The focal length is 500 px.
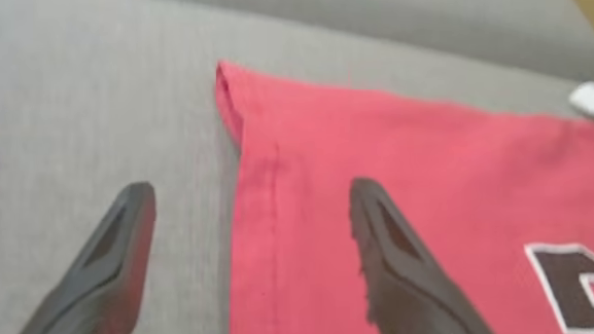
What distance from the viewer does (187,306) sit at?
17.5cm

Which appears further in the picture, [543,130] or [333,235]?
[543,130]

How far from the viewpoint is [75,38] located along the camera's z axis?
27.1cm

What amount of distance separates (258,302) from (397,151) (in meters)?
0.13

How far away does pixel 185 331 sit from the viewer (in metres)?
0.17

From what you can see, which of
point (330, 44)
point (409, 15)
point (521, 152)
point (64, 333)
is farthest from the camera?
point (409, 15)

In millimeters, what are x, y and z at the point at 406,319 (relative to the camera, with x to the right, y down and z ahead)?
(17, 24, 82)

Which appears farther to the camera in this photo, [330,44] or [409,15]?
[409,15]

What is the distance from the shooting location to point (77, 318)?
0.07 m

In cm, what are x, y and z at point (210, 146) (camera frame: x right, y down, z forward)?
(-4.1, -1.0, 23.5)

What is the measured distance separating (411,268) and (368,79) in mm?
254

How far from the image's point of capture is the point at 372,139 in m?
0.27

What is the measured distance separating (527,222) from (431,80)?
0.424 feet

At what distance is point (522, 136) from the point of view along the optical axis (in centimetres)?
29.7

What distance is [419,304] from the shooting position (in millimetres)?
78

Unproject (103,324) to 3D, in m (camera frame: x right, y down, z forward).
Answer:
(-0.028, 0.023, 0.072)

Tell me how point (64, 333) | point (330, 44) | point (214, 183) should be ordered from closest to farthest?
point (64, 333), point (214, 183), point (330, 44)

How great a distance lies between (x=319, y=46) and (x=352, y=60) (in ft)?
0.08

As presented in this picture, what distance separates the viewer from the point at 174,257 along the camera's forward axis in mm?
187

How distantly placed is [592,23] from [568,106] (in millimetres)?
432

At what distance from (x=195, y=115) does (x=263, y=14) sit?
289 millimetres

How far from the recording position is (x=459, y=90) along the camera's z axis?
35.0 centimetres

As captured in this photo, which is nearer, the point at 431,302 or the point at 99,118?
the point at 431,302
